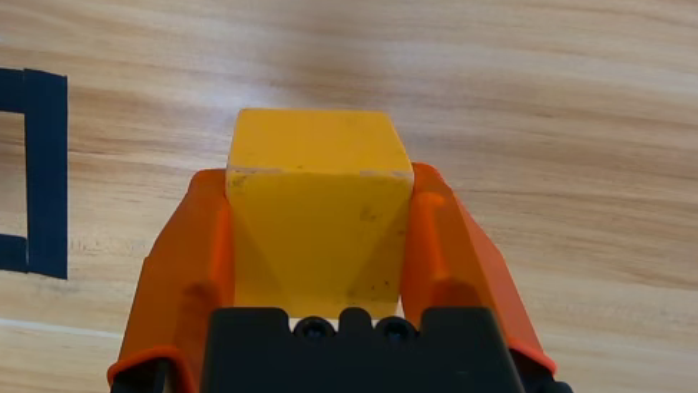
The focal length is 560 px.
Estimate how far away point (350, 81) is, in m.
0.24
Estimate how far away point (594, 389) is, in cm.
28.5
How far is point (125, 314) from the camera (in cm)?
28.4
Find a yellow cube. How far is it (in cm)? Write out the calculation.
Pixel: (317, 178)
Edges: (232, 212), (407, 215)
Span in pixels = √((407 − 232)² + (215 − 212)²) = 175 px
Physical span ≈ 4.0 cm
Distance from the camera = focal length × physical span ÷ span in pixels = 560 × 4.0 ÷ 175 = 12.8 cm
